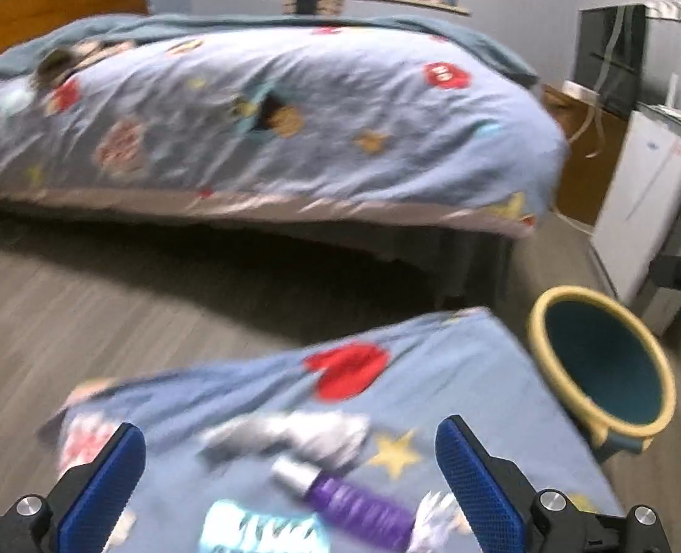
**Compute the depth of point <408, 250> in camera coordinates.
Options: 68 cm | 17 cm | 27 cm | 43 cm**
68 cm

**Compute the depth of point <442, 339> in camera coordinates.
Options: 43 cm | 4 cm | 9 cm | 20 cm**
43 cm

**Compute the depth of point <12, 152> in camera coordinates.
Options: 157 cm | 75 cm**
75 cm

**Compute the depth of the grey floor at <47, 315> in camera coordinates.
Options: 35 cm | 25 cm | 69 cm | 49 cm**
69 cm

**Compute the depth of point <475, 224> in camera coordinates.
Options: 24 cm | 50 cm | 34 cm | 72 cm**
50 cm

